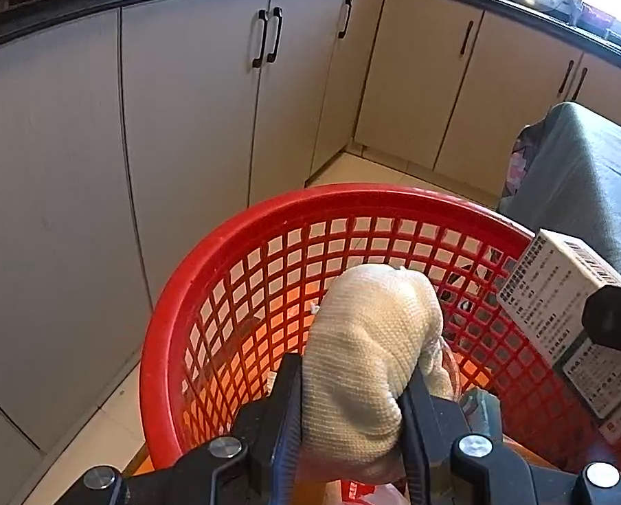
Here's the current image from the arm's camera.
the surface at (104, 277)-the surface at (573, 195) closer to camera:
surface at (573, 195)
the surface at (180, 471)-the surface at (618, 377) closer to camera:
surface at (180, 471)
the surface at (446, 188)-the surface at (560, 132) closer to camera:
surface at (560, 132)
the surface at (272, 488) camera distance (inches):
2.8
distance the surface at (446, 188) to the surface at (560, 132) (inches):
47.2
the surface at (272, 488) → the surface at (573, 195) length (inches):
14.6
